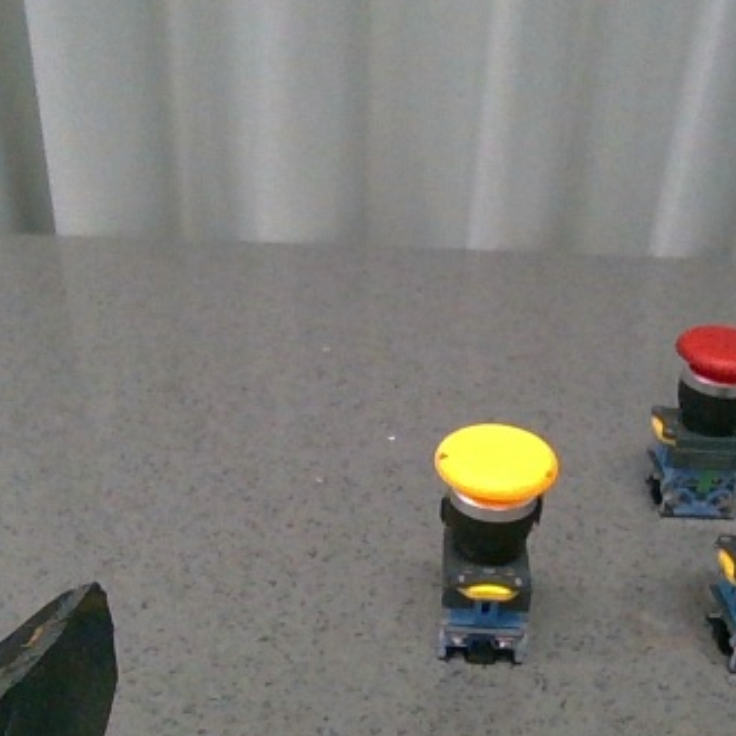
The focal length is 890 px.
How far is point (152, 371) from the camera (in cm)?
49.4
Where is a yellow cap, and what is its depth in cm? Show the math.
Position in the image: (491, 462)
Endpoints: (436, 465), (556, 465)
Apparent span = 556 − 436 = 120 px
Real span ≈ 3.8 cm
Distance = focal length × real span ÷ apparent span = 890 × 3.8 ÷ 120 = 28.2 cm
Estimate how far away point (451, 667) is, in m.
0.301
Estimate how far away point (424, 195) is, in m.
0.676
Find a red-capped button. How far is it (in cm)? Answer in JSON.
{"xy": [723, 355], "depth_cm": 35.1}
